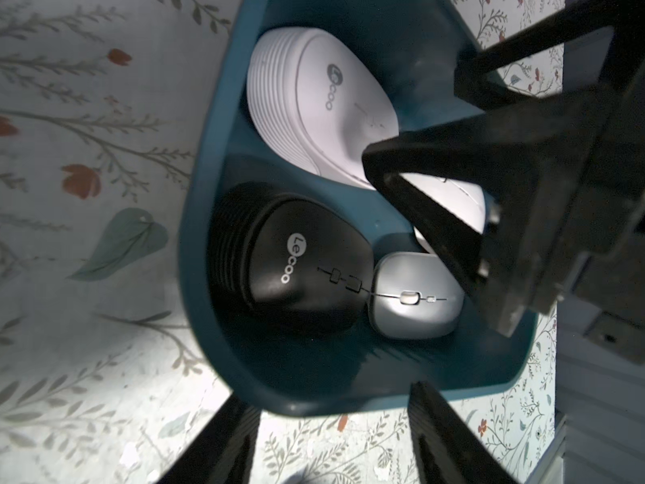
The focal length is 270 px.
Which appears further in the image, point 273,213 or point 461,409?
point 461,409

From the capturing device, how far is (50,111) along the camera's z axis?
96 millimetres

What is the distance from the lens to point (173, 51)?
4.56 inches

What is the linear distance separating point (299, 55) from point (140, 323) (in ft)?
0.396

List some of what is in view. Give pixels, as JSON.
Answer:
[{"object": "storage box", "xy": [195, 251]}]

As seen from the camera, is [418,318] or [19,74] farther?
[418,318]

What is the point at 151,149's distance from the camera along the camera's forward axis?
11.3 centimetres

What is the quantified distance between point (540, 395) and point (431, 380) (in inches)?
16.29

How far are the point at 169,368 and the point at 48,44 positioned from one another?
12.1 cm

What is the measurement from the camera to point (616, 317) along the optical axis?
66 millimetres

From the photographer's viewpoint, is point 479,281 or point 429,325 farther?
point 429,325

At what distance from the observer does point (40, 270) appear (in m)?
0.096

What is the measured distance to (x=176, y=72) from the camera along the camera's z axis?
0.117 m

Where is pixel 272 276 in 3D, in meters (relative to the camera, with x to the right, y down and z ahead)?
(-0.019, 0.012, 0.102)

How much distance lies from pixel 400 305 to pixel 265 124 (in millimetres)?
116

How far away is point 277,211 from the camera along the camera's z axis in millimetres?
103

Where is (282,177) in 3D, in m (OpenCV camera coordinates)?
(-0.020, -0.031, 0.138)

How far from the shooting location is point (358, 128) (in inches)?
5.28
